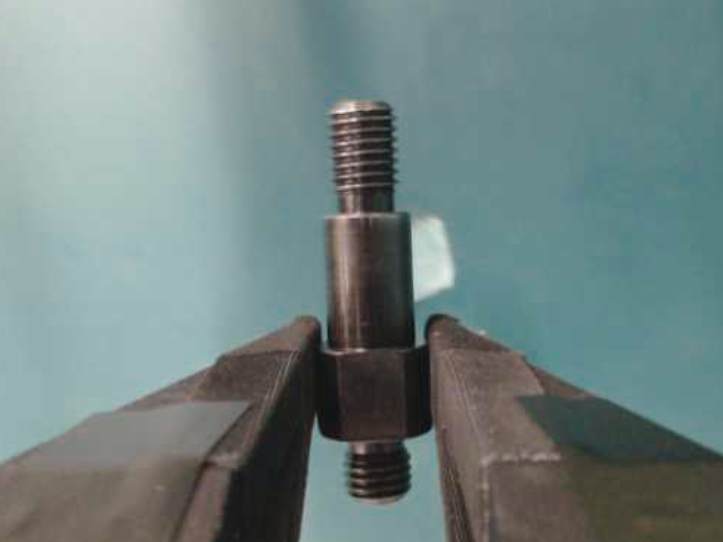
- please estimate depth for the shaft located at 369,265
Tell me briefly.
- Somewhere near 144 mm.
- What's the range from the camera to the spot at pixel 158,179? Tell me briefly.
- I'd say 203 mm.
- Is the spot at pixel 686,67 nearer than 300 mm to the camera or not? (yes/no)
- yes
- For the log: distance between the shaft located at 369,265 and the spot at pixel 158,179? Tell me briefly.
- Looks like 76 mm.
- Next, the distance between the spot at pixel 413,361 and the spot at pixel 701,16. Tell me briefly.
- About 101 mm apart.
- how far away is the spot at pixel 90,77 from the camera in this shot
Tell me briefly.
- 204 mm.
